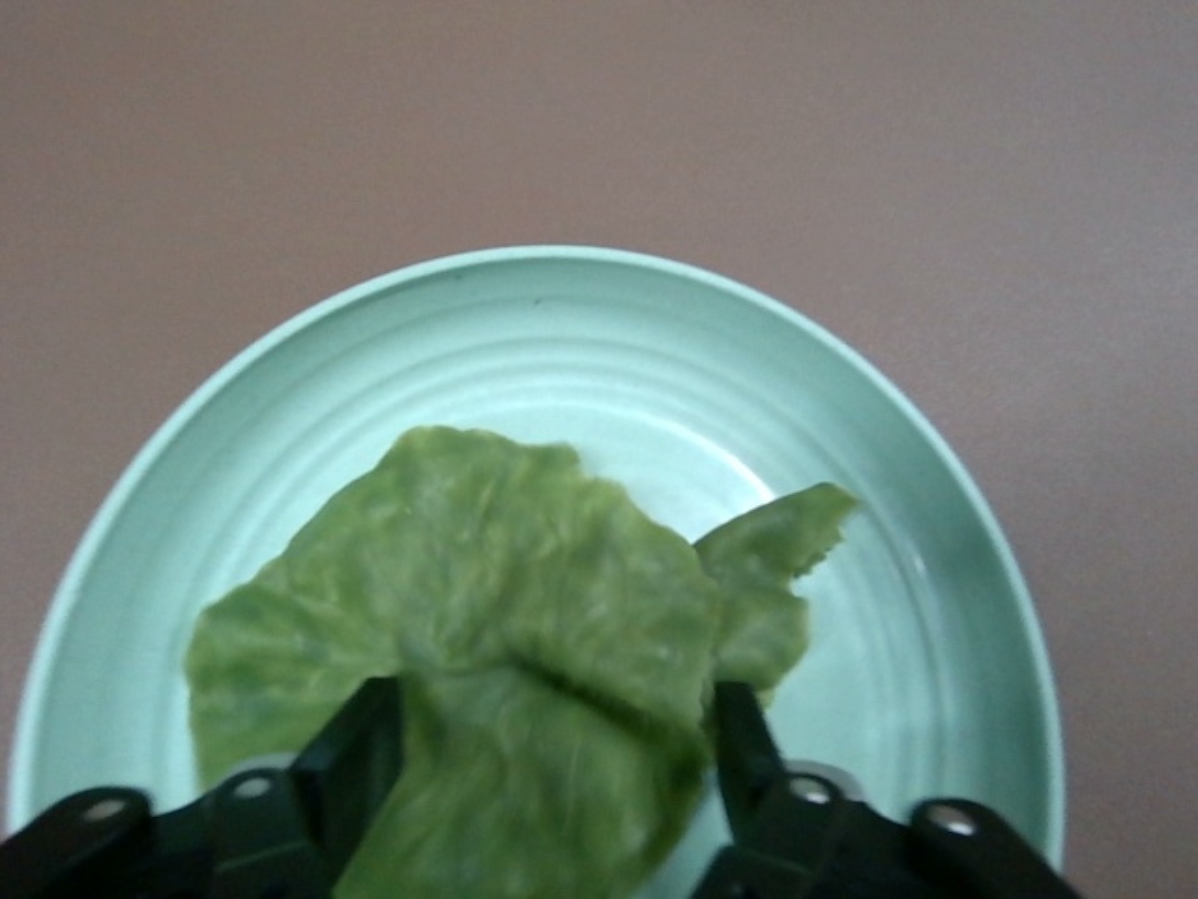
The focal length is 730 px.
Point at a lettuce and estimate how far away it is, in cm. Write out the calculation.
Position in the image: (558, 635)
Edge pixels: (196, 630), (706, 710)
Span in the image = √((706 − 196)² + (710 − 630)²) = 516 px
Real span ≈ 10.4 cm
Depth = focal length × real span ÷ span in the image = 730 × 10.4 ÷ 516 = 14.7 cm
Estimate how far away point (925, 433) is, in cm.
19.6
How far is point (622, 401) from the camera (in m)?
0.203
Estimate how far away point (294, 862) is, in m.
0.087
